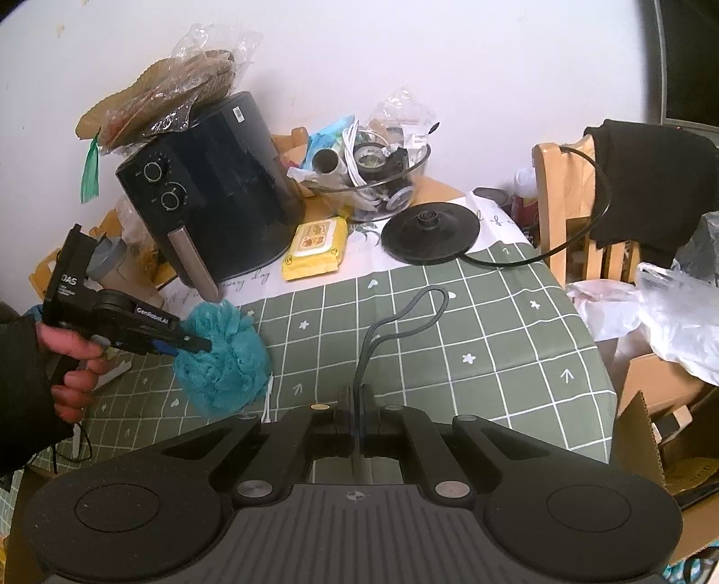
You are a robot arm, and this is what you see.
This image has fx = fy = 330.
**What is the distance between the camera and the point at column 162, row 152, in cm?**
38.4

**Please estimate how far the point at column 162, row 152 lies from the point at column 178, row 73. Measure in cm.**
11.8

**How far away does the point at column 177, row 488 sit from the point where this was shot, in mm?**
50

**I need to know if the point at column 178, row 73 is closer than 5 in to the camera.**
No.

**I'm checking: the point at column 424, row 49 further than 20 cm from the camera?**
Yes.

